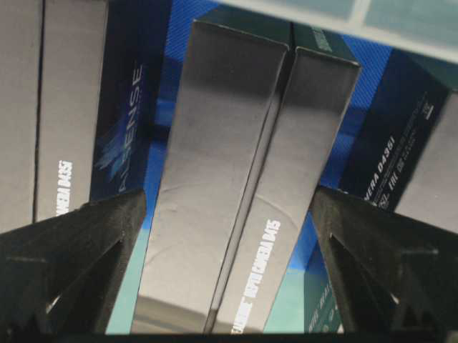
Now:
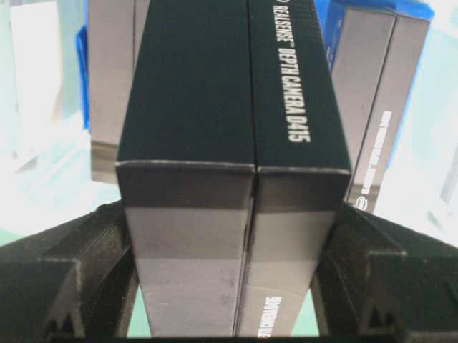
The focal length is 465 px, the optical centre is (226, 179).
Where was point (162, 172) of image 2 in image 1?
moved
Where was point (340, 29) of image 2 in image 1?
[429, 126]
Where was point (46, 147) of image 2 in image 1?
out of view
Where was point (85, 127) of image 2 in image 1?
out of view
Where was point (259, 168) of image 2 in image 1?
moved
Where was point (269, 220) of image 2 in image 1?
moved
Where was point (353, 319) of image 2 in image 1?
on the gripper
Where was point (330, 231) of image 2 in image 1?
on the gripper
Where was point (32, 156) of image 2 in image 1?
out of view
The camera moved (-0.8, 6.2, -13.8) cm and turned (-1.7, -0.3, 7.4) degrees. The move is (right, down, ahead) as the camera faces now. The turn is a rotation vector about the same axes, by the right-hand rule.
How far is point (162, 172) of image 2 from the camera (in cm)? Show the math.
In image 1: it moved, so can't triangulate
Depth by eye ≈ 9.9 cm
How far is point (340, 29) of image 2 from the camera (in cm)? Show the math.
In image 1: (429, 126)
Lens distortion: small
Corrected for the turn = (429, 126) rotated by (1.7, 0.3, -7.4) degrees = (423, 86)
Parallax in x = 423 − 340 = 83 px
Pixels from centre = 423 − 226 = 197 px
Depth = (focal length × move right − pixels from centre × move ahead) ÷ parallax = (465 × (-0.8) − 197 × (-13.8)) ÷ 83 = (-372 − (-2718.6)) ÷ 83 = 2346.6 ÷ 83 = 28.3 cm
